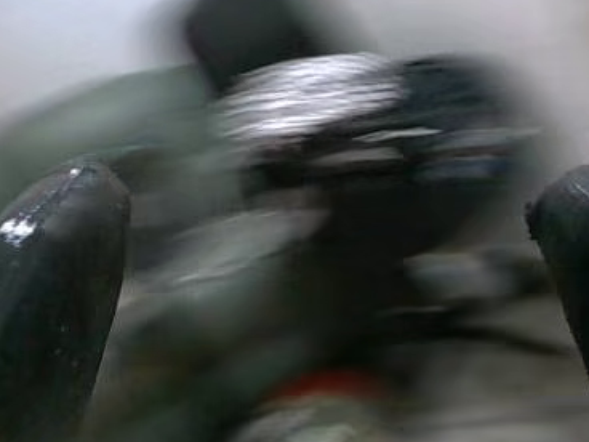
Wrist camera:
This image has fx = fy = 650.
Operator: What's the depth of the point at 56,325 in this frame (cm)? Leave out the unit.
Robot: 7.3
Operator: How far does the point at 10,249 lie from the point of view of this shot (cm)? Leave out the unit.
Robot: 7.1
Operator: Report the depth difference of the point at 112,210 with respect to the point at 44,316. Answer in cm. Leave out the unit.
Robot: 2.2
